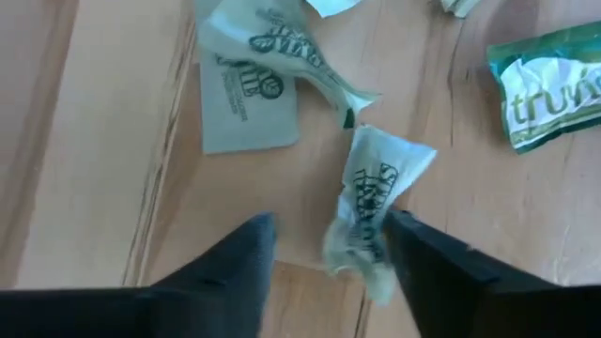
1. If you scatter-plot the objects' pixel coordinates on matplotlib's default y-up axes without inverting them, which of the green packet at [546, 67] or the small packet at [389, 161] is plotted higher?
the small packet
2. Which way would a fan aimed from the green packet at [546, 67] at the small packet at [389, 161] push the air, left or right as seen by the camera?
left
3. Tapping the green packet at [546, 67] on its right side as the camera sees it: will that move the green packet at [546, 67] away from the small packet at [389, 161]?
no
